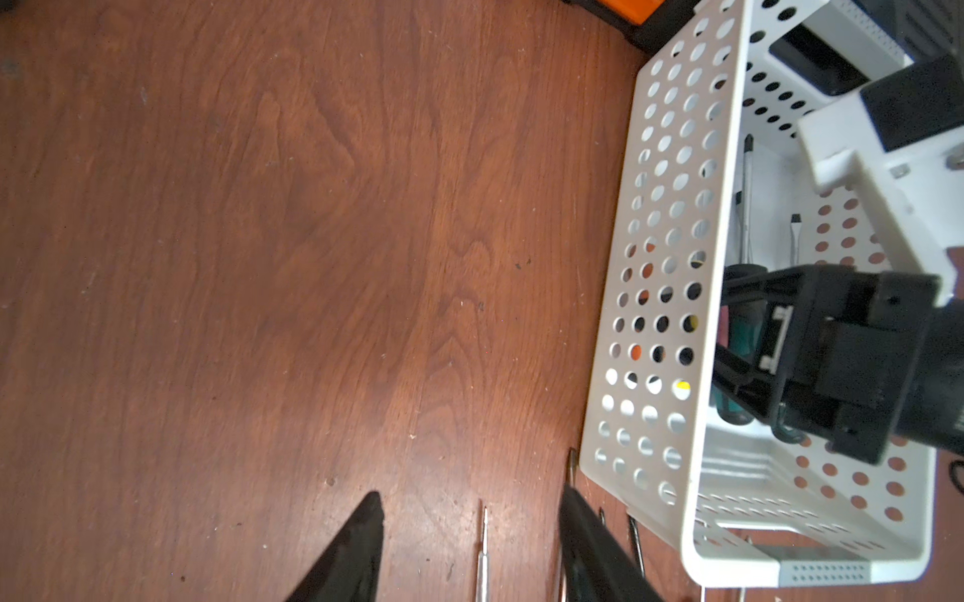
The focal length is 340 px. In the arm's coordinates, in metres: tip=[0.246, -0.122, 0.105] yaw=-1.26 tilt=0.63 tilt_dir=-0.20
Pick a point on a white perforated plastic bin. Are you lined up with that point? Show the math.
White perforated plastic bin: at (808, 481)
Going straight down, the gripper lands at: (411, 421)
Gap right in the picture ≈ 0.295 m
Gap up in the picture ≈ -0.061 m
Picture right, in the arm's axes = (cos(yaw), sin(yaw)) = (cos(-1.26), sin(-1.26)) = (0.306, -0.952)
Picture up, in the arm's axes = (-sin(yaw), cos(yaw)) = (0.952, 0.306)
Move = gap right × picture right + gap up × picture up = 0.295 × (0.306, -0.952) + (-0.061) × (0.952, 0.306) = (0.032, -0.300) m
New position = tip + move = (0.246, -0.122) + (0.032, -0.300) = (0.278, -0.422) m
Length of the move = √(0.032² + (-0.300)²) = 0.302 m
Lined up (within 0.02 m)? 0.302 ≥ 0.02, so no
